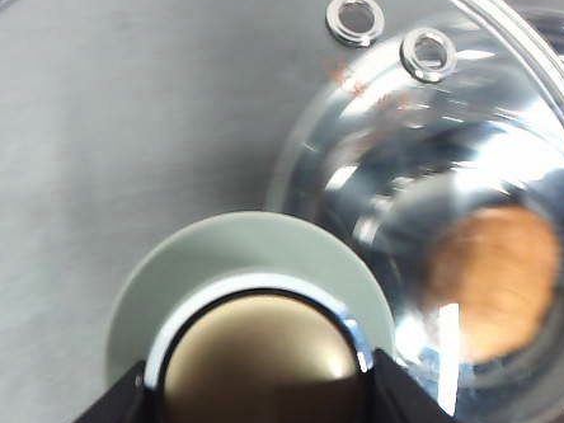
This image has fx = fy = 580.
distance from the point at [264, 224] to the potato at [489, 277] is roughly 21 cm
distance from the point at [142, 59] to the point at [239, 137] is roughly 10 cm
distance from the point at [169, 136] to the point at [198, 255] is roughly 31 cm
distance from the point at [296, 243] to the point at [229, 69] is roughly 33 cm
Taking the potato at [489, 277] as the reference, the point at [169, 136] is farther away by 12 cm.
